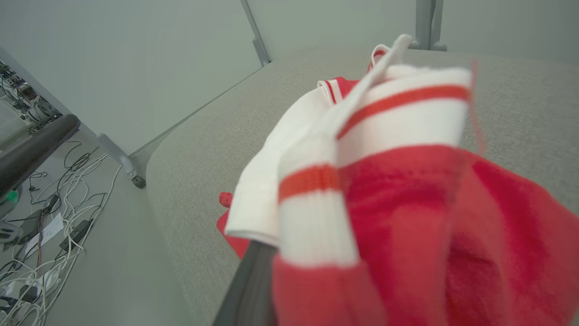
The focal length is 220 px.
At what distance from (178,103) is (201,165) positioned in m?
0.916

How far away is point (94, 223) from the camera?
0.893 meters

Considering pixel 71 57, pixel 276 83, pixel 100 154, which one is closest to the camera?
pixel 276 83

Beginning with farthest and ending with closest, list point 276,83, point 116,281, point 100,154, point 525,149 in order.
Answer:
point 100,154 → point 116,281 → point 276,83 → point 525,149

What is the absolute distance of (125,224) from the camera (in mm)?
820

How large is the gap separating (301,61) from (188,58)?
79.1 centimetres

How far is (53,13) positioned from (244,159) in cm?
96.9

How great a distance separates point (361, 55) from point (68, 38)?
101.2 cm

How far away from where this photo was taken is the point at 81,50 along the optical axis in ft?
2.587

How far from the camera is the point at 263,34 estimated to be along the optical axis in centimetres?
116.0

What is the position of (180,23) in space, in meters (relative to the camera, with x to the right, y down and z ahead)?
(-0.475, -0.602, 0.954)

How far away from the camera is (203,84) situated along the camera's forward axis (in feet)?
3.725

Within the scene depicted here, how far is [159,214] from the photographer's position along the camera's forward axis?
1.065 ft

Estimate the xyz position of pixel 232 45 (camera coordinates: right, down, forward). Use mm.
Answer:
(-290, -596, 1135)

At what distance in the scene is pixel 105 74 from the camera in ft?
2.857

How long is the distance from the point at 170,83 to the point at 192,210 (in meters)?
0.966

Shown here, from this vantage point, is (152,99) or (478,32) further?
(152,99)

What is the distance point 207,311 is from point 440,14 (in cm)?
75.0

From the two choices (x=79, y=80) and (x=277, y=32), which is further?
(x=277, y=32)

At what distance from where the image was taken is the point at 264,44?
1210 millimetres

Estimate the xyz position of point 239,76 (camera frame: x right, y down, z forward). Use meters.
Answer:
(-0.274, -0.468, 1.226)

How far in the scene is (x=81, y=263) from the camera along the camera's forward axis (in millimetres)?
755
